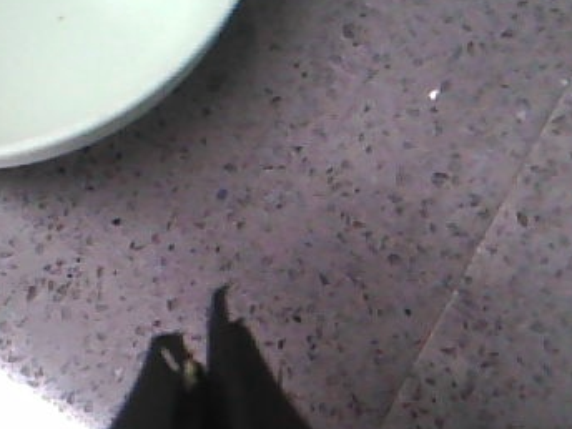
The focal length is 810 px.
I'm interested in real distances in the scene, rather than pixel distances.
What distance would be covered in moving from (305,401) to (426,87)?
0.085 meters

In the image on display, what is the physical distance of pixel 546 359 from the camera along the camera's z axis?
202 millimetres

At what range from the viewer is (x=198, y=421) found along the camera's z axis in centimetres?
9.2

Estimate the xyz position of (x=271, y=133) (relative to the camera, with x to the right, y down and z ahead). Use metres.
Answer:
(-0.004, -0.021, 0.210)

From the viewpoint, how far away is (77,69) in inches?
8.11

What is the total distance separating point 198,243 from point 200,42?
0.196 ft

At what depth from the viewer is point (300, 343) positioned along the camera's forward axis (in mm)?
200

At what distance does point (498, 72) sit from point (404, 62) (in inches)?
0.93

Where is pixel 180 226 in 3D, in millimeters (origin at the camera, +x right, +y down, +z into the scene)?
(-27, 3, 204)

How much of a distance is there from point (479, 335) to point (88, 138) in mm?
104

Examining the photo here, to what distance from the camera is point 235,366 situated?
0.101 m

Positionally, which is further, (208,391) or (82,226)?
(82,226)

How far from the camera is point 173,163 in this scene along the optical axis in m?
0.207

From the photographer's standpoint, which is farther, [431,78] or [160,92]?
[431,78]

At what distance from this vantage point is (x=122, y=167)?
206 millimetres

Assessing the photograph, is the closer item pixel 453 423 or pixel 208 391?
pixel 208 391

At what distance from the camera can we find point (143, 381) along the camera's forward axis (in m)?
0.097

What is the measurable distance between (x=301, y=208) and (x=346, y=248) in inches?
0.58

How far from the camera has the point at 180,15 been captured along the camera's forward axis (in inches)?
8.13

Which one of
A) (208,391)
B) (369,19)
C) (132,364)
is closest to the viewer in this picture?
(208,391)

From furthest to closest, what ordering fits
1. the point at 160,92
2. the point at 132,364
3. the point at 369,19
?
the point at 369,19 > the point at 132,364 > the point at 160,92

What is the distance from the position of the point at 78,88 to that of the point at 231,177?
1.78 inches

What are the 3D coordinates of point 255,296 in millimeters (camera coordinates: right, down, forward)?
(-8, 20, 201)
